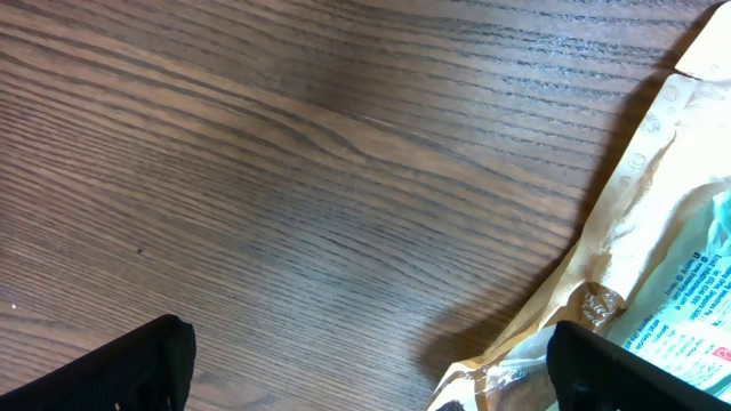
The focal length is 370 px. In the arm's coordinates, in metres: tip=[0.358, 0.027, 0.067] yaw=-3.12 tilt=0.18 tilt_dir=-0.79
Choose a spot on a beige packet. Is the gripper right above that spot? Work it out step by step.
Beige packet: pixel (671, 172)
Going straight down, the gripper lands at: (386, 230)
Gap right in the picture ≈ 0.100 m
Gap up in the picture ≈ 0.034 m
Picture right, in the arm's axes = (cos(yaw), sin(yaw)) = (cos(-3.12), sin(-3.12)) = (-1.000, -0.022)
Picture up, in the arm's axes = (-sin(yaw), cos(yaw)) = (0.022, -1.000)
Move = gap right × picture right + gap up × picture up = 0.100 × (-1.000, -0.022) + 0.034 × (0.022, -1.000) = (-0.099, -0.036) m
New position = tip + move = (0.358, 0.027) + (-0.099, -0.036) = (0.259, -0.009) m
Distance to move = √((-0.099)² + (-0.036)²) = 0.105 m
Lined up (within 0.02 m)? 0.105 ≥ 0.02, so no
